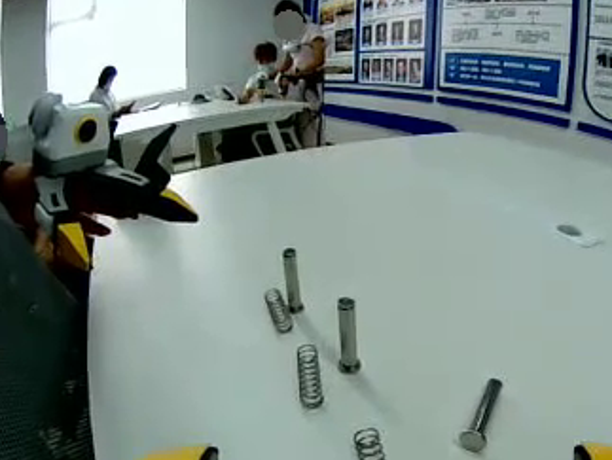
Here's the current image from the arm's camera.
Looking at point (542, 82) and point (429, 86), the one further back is point (429, 86).
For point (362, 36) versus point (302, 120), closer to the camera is point (302, 120).
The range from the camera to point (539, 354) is 0.3 m.
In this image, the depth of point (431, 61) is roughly 2.8 m.
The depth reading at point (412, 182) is 0.7 m.
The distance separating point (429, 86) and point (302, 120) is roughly 1.1 m.
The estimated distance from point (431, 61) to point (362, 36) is 1.0 m.
